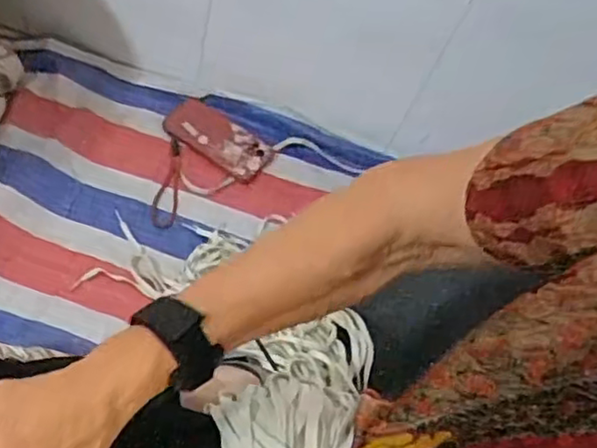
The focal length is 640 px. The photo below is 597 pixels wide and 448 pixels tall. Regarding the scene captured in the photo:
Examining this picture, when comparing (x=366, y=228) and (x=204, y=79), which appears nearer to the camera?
(x=366, y=228)

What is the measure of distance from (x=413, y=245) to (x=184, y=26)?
35.90 inches

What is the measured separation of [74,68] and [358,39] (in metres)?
0.41

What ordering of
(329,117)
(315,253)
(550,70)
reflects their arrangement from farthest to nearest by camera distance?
(329,117) → (550,70) → (315,253)

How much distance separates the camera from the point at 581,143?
29.4 cm

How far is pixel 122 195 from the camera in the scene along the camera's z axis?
2.885 feet

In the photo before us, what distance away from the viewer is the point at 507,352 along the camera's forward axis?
300mm

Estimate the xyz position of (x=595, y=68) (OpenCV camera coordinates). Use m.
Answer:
(0.323, -0.169, 0.873)

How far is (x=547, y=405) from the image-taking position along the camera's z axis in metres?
0.28

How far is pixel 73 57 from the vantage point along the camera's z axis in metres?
0.95

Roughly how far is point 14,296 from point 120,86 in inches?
14.93

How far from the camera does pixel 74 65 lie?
94.9 cm

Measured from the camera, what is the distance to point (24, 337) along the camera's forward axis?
0.73 metres

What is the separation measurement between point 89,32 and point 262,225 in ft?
1.34

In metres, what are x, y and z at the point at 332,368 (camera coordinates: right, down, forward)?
(0.034, 0.165, 0.739)

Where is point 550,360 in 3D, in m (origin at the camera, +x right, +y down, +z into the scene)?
(0.099, 0.058, 0.291)

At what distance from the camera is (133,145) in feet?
3.05

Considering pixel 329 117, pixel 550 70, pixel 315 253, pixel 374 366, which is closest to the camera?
pixel 315 253

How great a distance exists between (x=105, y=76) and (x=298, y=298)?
710mm

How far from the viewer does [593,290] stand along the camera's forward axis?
267 millimetres

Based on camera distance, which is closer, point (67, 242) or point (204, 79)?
point (67, 242)

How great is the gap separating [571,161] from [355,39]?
0.75m

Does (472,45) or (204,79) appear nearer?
(472,45)
